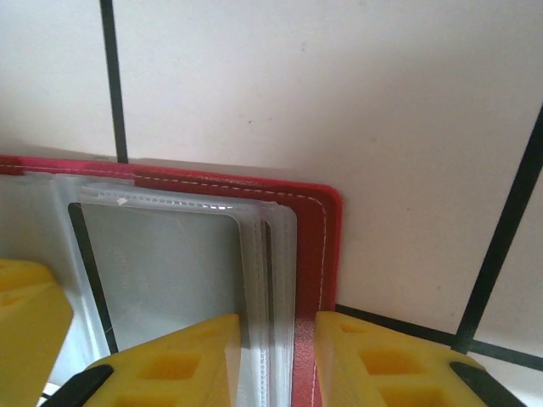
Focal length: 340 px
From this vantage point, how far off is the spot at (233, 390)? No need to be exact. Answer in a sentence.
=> It's roughly 82 millimeters from the lens.
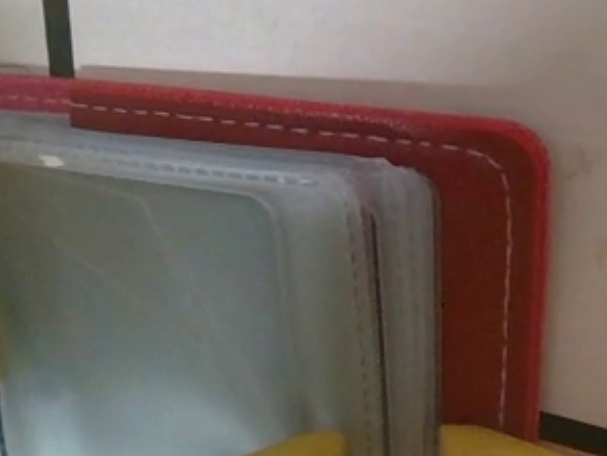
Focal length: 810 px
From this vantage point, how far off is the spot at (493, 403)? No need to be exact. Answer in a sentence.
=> It's roughly 90 millimeters from the lens.
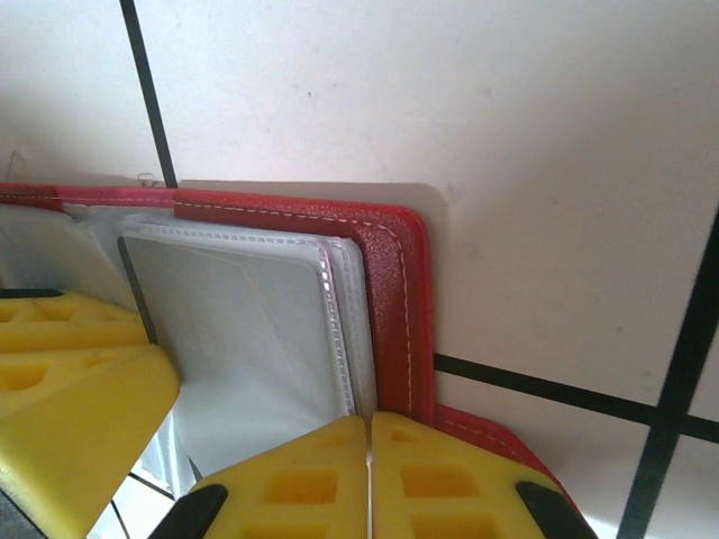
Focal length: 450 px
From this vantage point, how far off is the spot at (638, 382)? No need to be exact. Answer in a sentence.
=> It's roughly 68 millimeters from the lens.
